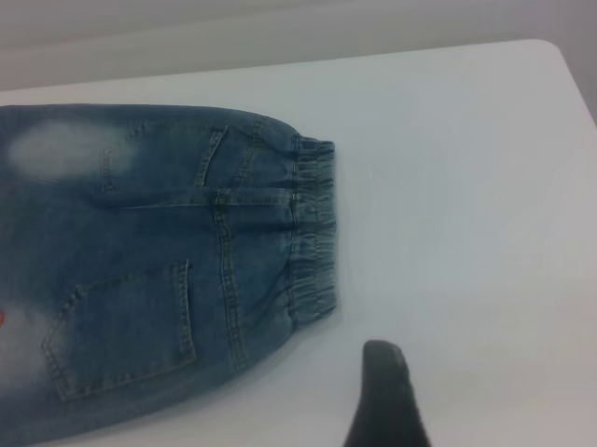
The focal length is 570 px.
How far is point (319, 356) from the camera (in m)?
0.470
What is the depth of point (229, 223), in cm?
54.8
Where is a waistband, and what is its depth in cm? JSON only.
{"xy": [312, 234], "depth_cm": 53.8}
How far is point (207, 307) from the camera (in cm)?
49.0
